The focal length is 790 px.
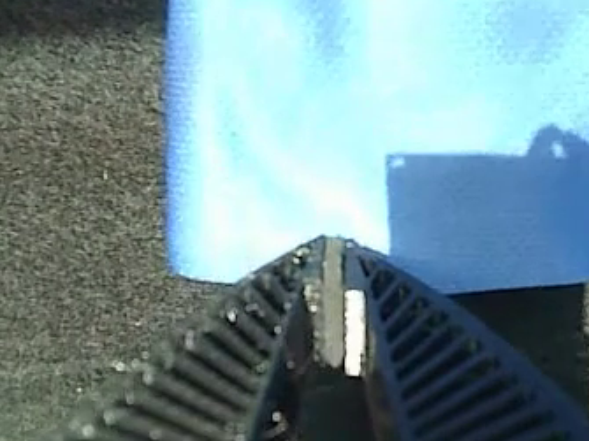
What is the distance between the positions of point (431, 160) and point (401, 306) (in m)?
0.036

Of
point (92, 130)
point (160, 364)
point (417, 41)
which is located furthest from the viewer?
point (92, 130)

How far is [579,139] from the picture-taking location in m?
0.141

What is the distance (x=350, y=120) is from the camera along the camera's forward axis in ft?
0.467

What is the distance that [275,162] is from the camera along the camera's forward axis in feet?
0.474

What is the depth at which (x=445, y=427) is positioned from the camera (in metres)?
0.093

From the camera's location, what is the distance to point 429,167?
14.3 centimetres

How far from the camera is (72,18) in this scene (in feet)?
0.556

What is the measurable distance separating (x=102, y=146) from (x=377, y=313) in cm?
8.8

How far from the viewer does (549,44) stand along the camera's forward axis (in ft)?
0.447

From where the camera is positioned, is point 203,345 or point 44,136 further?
point 44,136

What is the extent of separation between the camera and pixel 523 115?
0.140 meters

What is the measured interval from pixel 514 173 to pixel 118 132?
0.283ft

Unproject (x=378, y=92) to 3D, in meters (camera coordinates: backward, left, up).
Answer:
(-0.141, -0.015, 0.023)

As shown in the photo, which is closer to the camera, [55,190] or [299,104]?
[299,104]

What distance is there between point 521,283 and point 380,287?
1.36 inches

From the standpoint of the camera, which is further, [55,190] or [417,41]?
[55,190]

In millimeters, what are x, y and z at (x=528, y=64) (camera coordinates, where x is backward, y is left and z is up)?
(-138, -42, 28)

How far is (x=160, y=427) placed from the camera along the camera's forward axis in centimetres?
9.6

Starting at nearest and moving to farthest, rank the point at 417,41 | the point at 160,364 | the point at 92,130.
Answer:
the point at 160,364, the point at 417,41, the point at 92,130

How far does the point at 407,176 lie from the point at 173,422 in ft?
0.214

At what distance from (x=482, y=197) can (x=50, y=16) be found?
3.83 inches

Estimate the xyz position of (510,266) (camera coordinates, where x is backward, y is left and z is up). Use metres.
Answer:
(-0.145, -0.040, -0.009)
